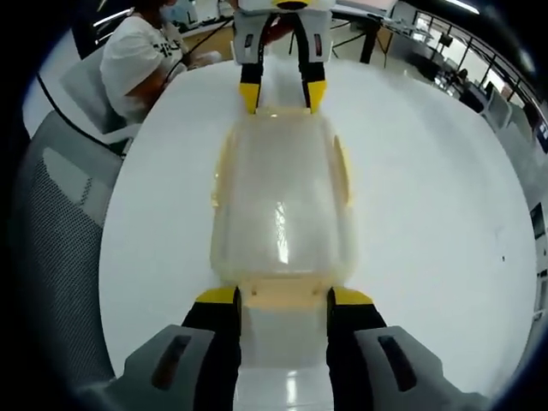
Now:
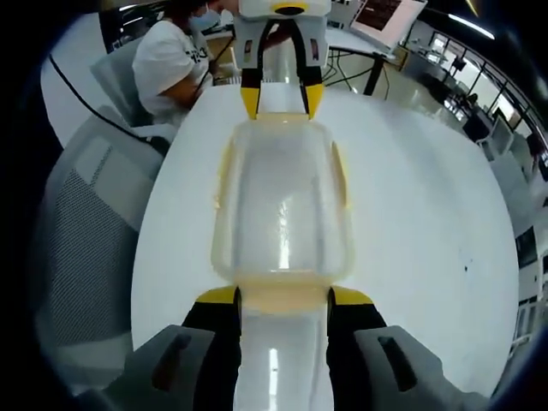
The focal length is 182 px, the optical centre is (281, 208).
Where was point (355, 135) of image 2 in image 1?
[363, 105]
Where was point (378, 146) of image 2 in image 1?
[392, 118]
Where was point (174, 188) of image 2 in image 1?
[127, 201]
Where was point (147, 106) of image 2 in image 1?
[118, 109]
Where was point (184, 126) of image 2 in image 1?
[145, 120]
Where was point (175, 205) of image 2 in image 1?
[127, 224]
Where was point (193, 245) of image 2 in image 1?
[151, 282]
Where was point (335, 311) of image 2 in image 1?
on the gripper
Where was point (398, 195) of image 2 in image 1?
[430, 178]
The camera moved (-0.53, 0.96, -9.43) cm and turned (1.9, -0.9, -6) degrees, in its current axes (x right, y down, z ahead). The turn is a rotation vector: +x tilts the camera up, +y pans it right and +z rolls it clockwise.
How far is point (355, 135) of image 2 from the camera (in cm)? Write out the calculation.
Match in image 1: (363, 105)
Lens distortion: too large to triangulate
Estimated depth ≈ 32.2 cm
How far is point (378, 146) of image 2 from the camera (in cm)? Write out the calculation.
Match in image 1: (392, 118)
Lens distortion: too large to triangulate
Estimated depth ≈ 31.4 cm
